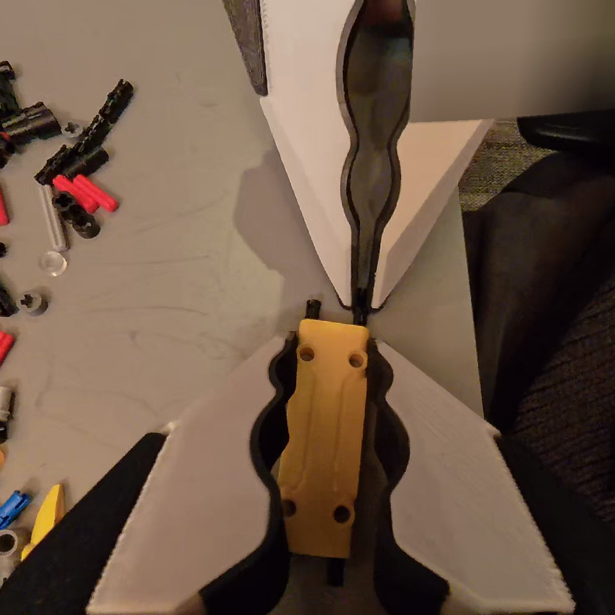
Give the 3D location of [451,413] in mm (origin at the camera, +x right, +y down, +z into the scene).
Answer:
(32, 24, 97)

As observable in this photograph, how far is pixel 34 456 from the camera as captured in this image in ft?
0.452

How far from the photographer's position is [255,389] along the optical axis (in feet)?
0.351

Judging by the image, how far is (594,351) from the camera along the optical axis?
0.551 feet

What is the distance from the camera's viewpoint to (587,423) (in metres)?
0.164

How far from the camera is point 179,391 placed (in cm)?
14.8

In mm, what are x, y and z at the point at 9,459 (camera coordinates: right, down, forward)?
(-89, 47, 137)

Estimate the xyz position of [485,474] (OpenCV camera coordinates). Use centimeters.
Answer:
(3.3, 3.1, 7.9)

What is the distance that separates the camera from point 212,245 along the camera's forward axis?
0.169 m

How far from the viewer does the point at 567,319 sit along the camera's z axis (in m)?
0.230

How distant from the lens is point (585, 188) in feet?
0.950

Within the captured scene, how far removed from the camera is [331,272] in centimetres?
15.3
